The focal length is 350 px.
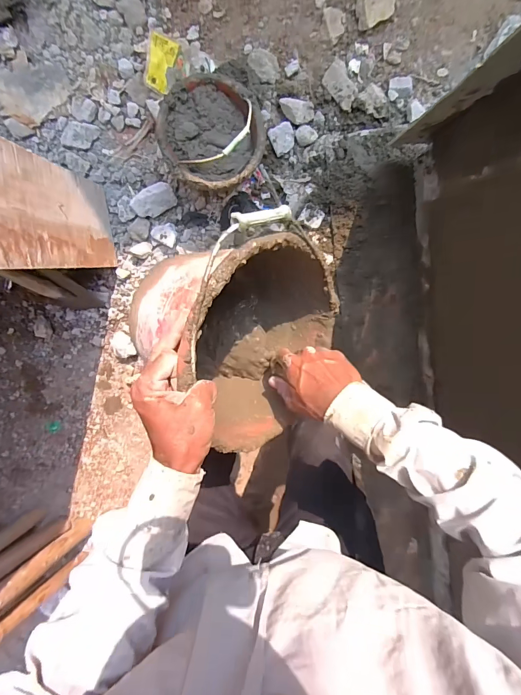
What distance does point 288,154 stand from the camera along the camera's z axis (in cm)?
111.0

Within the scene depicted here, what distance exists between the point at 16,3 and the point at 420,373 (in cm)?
168.4

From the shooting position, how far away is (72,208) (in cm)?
89.5

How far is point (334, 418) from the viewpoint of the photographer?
0.41 m

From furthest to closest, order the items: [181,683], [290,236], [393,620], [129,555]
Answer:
[290,236]
[129,555]
[393,620]
[181,683]

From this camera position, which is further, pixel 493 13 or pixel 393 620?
pixel 493 13

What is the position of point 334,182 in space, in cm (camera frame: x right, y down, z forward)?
(23.2, -51.2, 109.6)

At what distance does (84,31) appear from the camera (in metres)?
1.04

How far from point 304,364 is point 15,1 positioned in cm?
140.5

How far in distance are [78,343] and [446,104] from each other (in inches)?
47.95

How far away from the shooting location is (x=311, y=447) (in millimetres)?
716

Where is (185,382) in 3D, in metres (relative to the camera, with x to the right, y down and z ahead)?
(-0.077, 0.036, 0.360)

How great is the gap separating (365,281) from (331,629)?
41.39 inches

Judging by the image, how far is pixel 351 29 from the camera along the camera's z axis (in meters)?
1.02

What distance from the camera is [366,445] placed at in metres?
0.38

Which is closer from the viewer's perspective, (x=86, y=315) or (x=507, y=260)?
(x=507, y=260)

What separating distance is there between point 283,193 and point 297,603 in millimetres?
1090

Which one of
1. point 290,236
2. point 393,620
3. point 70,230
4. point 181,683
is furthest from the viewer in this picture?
point 70,230

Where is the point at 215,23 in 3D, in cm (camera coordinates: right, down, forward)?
(-13.1, -95.1, 103.2)

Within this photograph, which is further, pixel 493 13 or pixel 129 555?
pixel 493 13

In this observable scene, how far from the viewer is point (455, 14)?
1.01m

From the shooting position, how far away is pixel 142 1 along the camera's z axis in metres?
1.02

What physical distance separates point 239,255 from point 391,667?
348 mm
